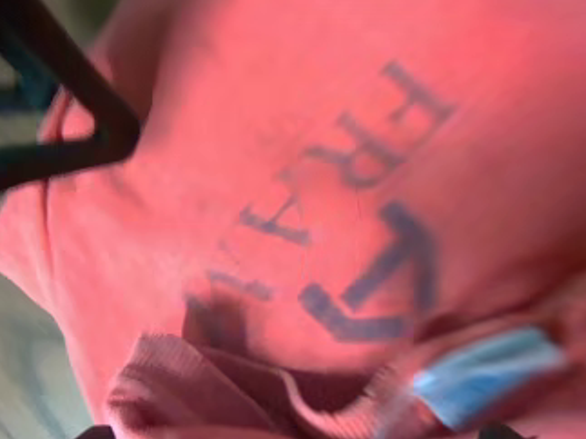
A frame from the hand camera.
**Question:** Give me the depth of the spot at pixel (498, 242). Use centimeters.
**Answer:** approx. 17.7 centimeters

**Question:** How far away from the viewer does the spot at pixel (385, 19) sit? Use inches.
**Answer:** approx. 7.6 inches

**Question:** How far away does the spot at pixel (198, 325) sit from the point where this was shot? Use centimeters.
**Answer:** approx. 19.9 centimeters

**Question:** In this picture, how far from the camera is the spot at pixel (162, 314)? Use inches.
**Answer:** approx. 8.0 inches

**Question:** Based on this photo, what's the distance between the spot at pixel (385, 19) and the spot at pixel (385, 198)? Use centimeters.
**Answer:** approx. 5.8 centimeters

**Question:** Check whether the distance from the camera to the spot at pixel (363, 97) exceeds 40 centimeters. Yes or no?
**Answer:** no

